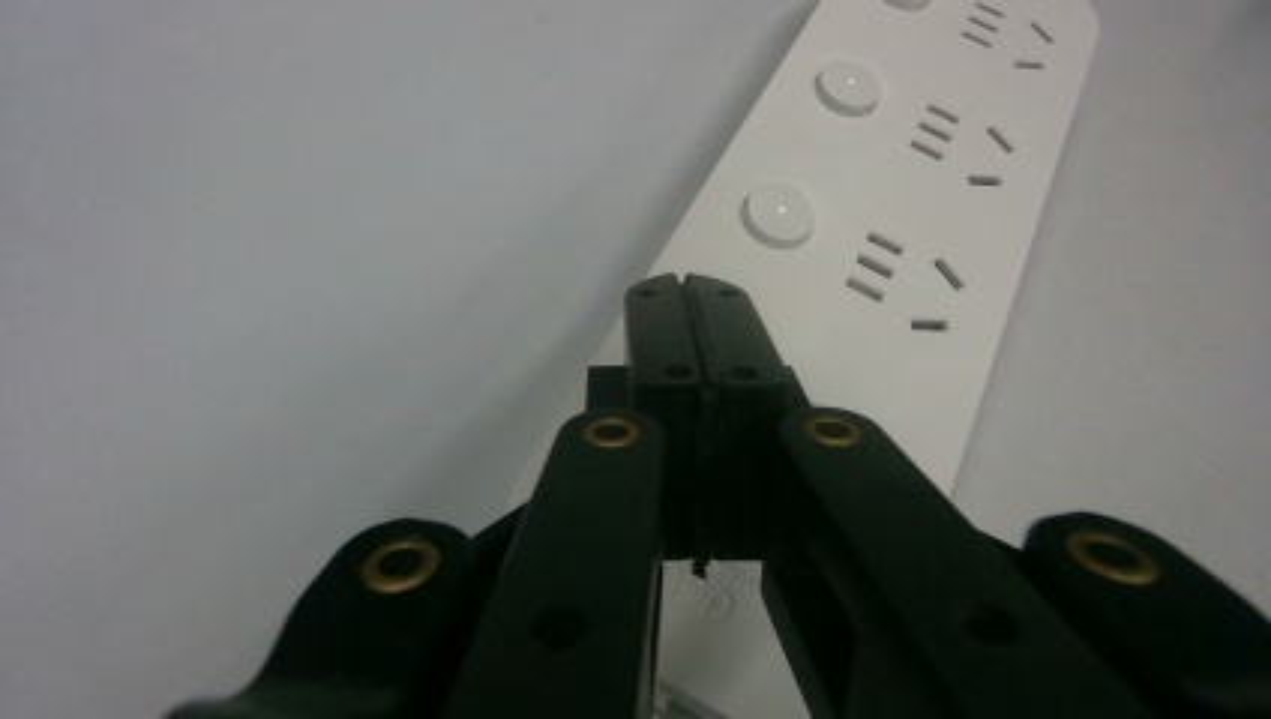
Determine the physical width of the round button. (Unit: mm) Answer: 14
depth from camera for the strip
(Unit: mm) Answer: 136
